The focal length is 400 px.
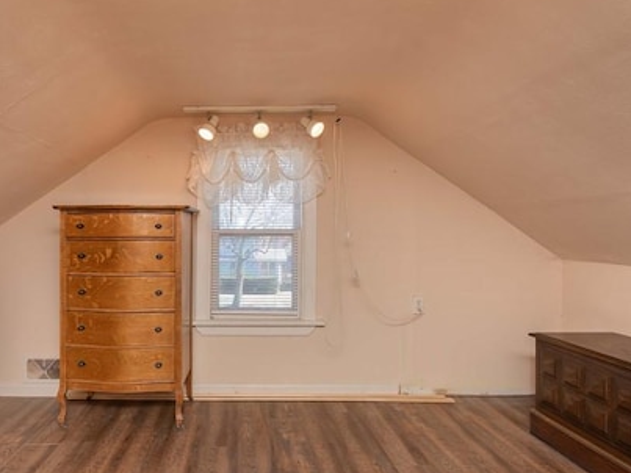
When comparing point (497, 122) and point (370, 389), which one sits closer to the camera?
point (497, 122)

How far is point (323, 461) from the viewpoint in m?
2.16

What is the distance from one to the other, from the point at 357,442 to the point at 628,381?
4.42 feet

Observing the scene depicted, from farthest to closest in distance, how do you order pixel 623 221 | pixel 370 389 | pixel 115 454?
pixel 370 389 > pixel 623 221 > pixel 115 454

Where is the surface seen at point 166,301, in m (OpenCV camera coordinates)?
(-0.94, 0.41, 2.38)

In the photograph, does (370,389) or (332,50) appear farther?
(370,389)

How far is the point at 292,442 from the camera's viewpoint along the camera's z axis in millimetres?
2335

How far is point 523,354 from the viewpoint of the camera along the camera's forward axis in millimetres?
3381

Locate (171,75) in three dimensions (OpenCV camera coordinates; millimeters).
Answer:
(-818, -894, 2202)

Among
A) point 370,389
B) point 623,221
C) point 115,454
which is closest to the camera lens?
point 115,454

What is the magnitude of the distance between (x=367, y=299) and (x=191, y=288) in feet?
4.40

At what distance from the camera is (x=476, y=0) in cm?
165

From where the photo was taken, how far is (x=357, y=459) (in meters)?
2.22

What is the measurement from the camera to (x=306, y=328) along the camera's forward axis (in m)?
3.08

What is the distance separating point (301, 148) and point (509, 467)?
7.64 ft

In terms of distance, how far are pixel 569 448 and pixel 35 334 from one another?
351 centimetres

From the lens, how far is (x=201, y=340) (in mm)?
2939

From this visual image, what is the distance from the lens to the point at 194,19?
1.69 m

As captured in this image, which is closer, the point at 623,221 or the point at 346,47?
the point at 346,47

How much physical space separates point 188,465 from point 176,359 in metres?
0.64

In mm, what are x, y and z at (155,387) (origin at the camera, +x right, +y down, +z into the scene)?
(-1012, 953, 2353)

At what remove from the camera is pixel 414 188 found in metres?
3.29

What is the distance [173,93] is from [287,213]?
1.19 meters
